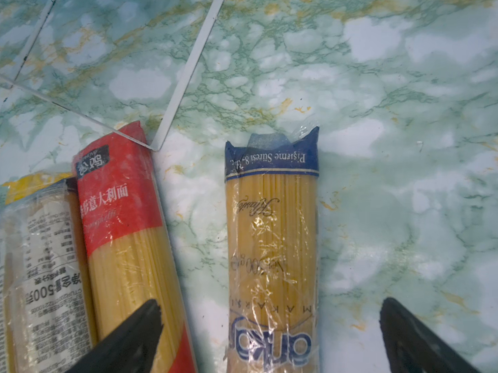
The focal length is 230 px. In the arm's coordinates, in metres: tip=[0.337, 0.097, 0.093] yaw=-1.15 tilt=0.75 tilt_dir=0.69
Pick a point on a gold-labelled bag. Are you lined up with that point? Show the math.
Gold-labelled bag: at (272, 230)
Going straight down, the gripper lands at: (284, 288)
Gap right in the image ≈ -0.008 m
Gap up in the image ≈ 0.033 m
Image right, in the arm's axes = (cos(yaw), sin(yaw)) = (cos(-1.15), sin(-1.15)) = (0.408, -0.913)
Image up, in the arm's axes = (-sin(yaw), cos(yaw)) = (0.913, 0.408)
Move = gap right × image right + gap up × image up = -0.008 × (0.408, -0.913) + 0.033 × (0.913, 0.408) = (0.027, 0.021) m
New position = tip + move = (0.337, 0.097) + (0.027, 0.021) = (0.364, 0.118) m
Length of the move = √(0.027² + 0.021²) = 0.034 m
Lined up (within 0.02 m)? 0.034 ≥ 0.02, so no
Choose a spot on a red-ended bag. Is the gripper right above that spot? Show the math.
Red-ended bag: at (124, 230)
Going straight down, the gripper lands at: (284, 288)
Gap right in the image ≈ -0.130 m
Gap up in the image ≈ 0.035 m
Image right, in the arm's axes = (cos(yaw), sin(yaw)) = (cos(-1.15), sin(-1.15)) = (0.408, -0.913)
Image up, in the arm's axes = (-sin(yaw), cos(yaw)) = (0.913, 0.408)
Move = gap right × image right + gap up × image up = -0.130 × (0.408, -0.913) + 0.035 × (0.913, 0.408) = (-0.021, 0.133) m
New position = tip + move = (0.337, 0.097) + (-0.021, 0.133) = (0.316, 0.230) m
Length of the move = √((-0.021)² + 0.133²) = 0.135 m
Lined up (within 0.02 m)? 0.135 ≥ 0.02, so no
